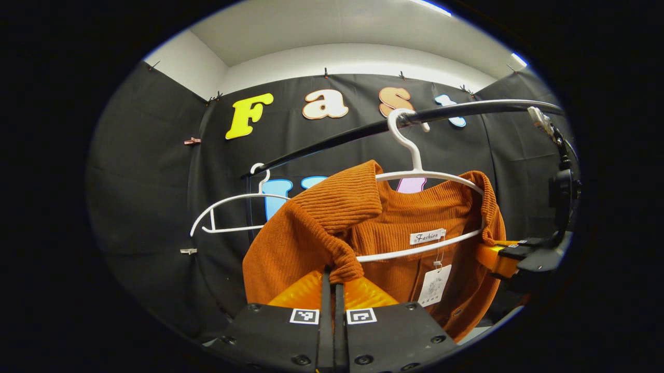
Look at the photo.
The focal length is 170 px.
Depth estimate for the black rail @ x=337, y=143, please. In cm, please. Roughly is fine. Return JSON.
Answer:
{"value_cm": 24}
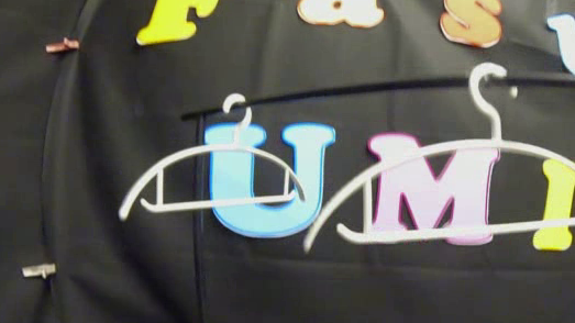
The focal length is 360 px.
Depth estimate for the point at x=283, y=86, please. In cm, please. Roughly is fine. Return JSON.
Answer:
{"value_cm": 89}
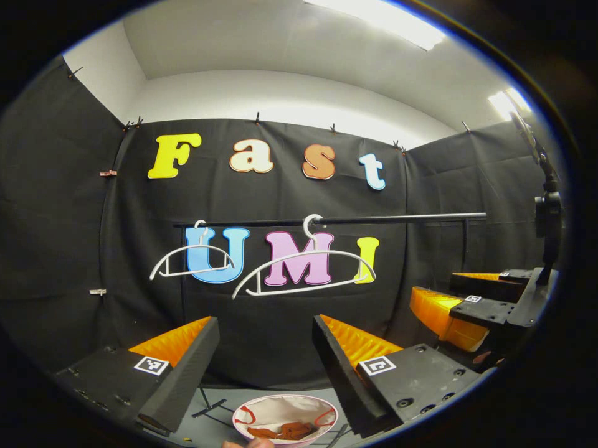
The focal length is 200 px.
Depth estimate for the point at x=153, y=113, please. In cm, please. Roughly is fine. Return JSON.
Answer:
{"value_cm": 88}
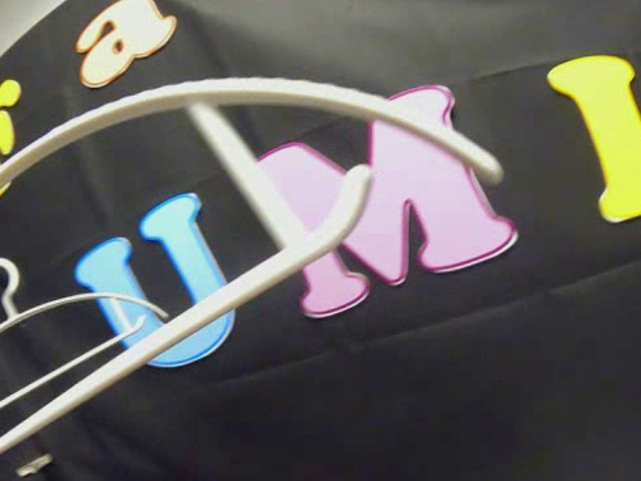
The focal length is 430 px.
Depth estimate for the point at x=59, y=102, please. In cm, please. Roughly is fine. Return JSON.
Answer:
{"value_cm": 74}
